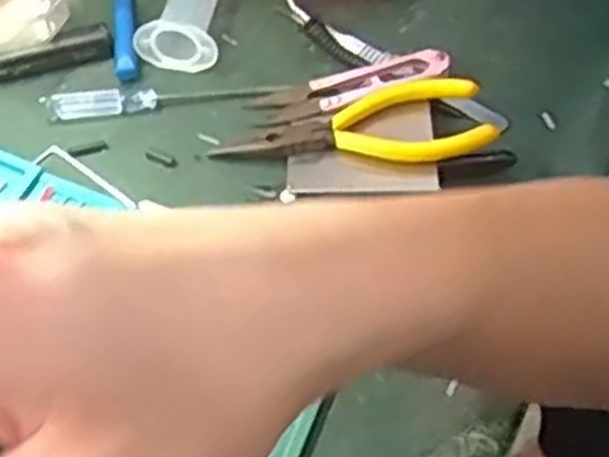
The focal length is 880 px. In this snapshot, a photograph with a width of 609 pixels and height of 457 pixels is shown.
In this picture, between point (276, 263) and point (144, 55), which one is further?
point (144, 55)

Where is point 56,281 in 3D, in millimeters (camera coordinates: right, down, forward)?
(-44, 10, 153)

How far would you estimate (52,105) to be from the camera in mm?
429

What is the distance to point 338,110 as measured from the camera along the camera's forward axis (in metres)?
0.431

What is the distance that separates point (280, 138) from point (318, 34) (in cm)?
7.8

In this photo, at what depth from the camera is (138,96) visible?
0.434 m

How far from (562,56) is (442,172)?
0.114 meters

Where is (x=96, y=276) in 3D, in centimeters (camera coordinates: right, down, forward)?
(-3.7, 0.9, 15.7)

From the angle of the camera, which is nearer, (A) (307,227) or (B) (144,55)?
(A) (307,227)

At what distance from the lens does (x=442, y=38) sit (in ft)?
1.593

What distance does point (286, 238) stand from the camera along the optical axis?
0.614 feet

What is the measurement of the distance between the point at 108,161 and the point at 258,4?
0.442ft

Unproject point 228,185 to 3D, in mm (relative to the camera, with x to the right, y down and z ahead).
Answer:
(-36, -20, 413)

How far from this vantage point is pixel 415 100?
0.439m

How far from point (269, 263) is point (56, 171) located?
0.249 meters

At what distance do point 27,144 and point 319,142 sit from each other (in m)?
0.143

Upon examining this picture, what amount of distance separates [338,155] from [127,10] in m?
0.149

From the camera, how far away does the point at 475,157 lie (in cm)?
41.3

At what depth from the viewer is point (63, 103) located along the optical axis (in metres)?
0.429

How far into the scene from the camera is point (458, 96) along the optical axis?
43.9 centimetres
